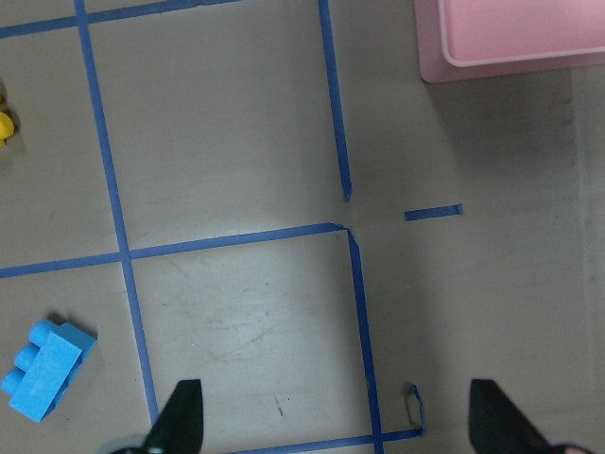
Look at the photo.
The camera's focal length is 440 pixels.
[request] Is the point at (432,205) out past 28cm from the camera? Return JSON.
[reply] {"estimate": true}
